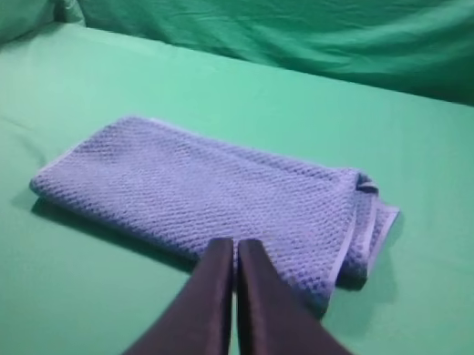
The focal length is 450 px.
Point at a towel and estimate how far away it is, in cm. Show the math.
Pixel: (167, 185)
Opposite edges: (87, 139), (375, 256)
Span in pixels = √((375 − 87)² + (256 − 139)²) = 311 px
Real span ≈ 41.1 cm
Distance = focal length × real span ÷ span in pixels = 450 × 41.1 ÷ 311 = 59.5 cm
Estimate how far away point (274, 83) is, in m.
0.83
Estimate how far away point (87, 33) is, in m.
1.05
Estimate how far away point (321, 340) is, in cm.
7.3
